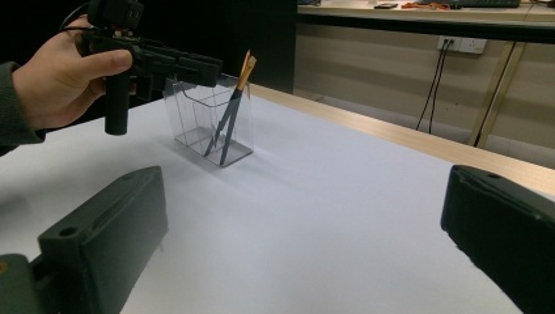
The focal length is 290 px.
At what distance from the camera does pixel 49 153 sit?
16.25 inches

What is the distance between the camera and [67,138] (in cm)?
45.4

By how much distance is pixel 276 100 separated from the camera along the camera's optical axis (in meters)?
0.606

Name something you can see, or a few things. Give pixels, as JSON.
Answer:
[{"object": "clear plastic holder", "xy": [212, 121]}]

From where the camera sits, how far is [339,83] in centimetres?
163.8

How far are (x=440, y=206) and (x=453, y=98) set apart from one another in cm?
124.7

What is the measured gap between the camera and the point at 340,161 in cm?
37.4

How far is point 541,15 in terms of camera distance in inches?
39.35

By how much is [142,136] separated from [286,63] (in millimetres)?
1020

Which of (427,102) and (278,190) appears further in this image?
(427,102)

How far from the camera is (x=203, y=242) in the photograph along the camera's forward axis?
0.264m

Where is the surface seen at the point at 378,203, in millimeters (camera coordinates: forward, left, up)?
(302, -108, -50)

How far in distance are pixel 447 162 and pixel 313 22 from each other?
1013mm

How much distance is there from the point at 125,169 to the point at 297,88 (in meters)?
1.578

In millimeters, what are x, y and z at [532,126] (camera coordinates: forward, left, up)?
(1187, -1072, 128)

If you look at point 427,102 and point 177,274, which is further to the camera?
point 427,102

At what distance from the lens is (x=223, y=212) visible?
0.297 meters

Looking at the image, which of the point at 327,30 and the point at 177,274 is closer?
the point at 177,274
